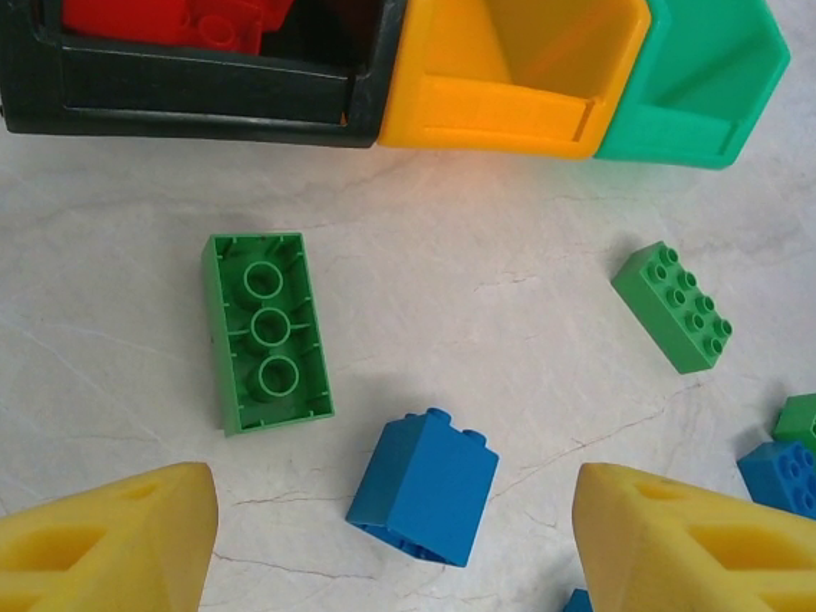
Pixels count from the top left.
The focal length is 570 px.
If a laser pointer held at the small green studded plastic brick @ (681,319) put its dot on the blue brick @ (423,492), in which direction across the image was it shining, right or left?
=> left
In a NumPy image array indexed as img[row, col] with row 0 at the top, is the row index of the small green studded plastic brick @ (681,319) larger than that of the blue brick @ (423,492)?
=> no
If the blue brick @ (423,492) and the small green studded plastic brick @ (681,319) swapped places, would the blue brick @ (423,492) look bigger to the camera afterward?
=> no
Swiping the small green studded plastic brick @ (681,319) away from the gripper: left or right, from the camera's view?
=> right
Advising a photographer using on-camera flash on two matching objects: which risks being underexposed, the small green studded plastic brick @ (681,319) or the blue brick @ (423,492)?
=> the small green studded plastic brick
